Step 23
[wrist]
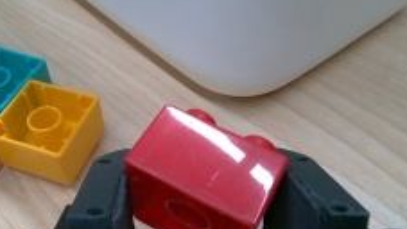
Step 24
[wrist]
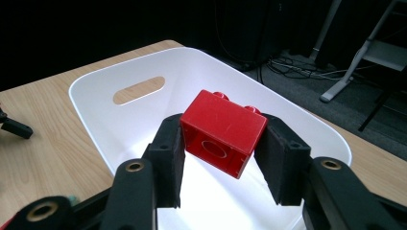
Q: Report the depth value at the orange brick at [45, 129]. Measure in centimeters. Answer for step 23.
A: 13.8
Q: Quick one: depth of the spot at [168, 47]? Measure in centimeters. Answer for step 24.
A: 64.0
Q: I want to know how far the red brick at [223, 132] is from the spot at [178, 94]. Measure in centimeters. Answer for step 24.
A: 27.0
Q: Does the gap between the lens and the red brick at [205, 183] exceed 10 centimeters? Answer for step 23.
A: No
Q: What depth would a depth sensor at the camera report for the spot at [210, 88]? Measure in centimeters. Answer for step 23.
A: 17.6
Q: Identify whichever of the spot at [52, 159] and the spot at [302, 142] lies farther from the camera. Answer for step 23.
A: spot at [302, 142]
